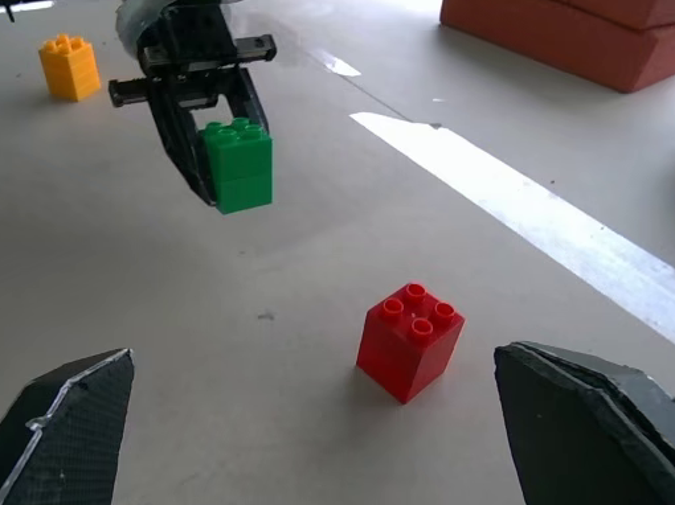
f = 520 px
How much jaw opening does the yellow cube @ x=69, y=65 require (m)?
0.043 meters.
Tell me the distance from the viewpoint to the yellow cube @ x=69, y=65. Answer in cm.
40.8 centimeters.
